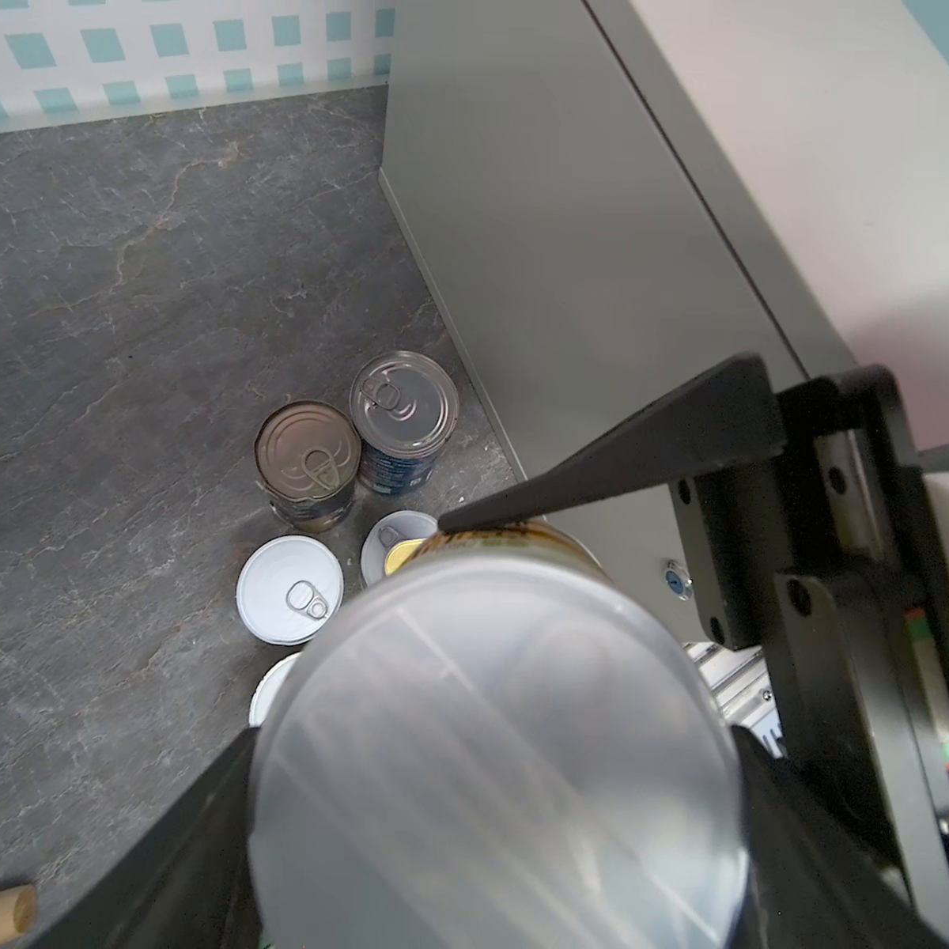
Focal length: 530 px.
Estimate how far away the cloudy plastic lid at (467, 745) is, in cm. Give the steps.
Actual span ≈ 7.1 cm
Endpoints: (256, 745), (735, 745)
Span in pixels = 735 − 256 = 479 px
Depth = focal length × actual span ÷ span in pixels = 530 × 7.1 ÷ 479 = 7.9 cm
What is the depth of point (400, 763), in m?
0.078
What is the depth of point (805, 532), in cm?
12.2
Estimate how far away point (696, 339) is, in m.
0.279
